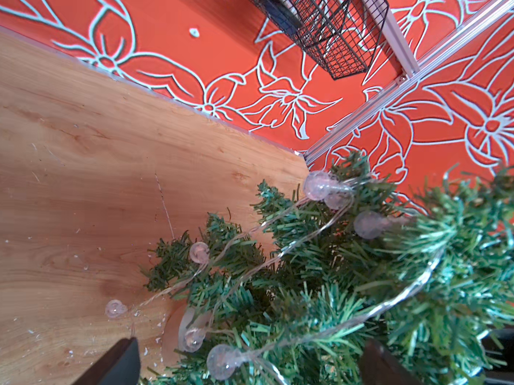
Prompt: If the two objects were slid sideways until they lined up along the camera's line of sight, which would block the other from view, the tree located at [339, 273] or the bulb located at [115, 308]?
Options: the tree | the bulb
Response: the tree

Prompt: Which side edge of the image, left or right, would the tree located at [339, 273] reach if pushed sideways along the longest route out?
Options: left | right
Response: left

Prompt: Which way does the bulb located at [115, 308] travel if it's shoved inward, toward the photo's middle, right or left?
Options: right | left
Response: right

Prompt: If the tree located at [339, 273] and the bulb located at [115, 308] traded places in a tray, with the bulb located at [115, 308] moving to where the tree located at [339, 273] is, which way in the image would the bulb located at [115, 308] move, left or right?
Options: right | left
Response: right

